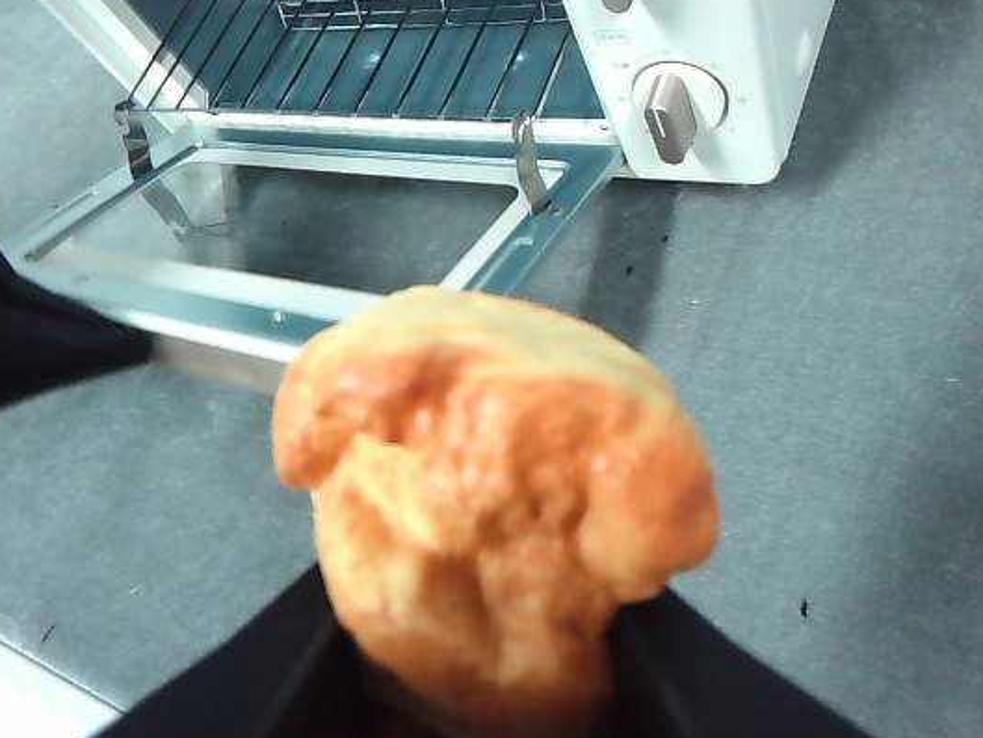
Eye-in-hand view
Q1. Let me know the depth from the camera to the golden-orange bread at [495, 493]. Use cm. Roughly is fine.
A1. around 8 cm

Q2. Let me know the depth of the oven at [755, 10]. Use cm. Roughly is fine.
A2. around 28 cm

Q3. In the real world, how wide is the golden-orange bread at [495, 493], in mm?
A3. around 43 mm

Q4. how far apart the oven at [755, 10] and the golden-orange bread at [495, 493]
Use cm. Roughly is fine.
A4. around 25 cm

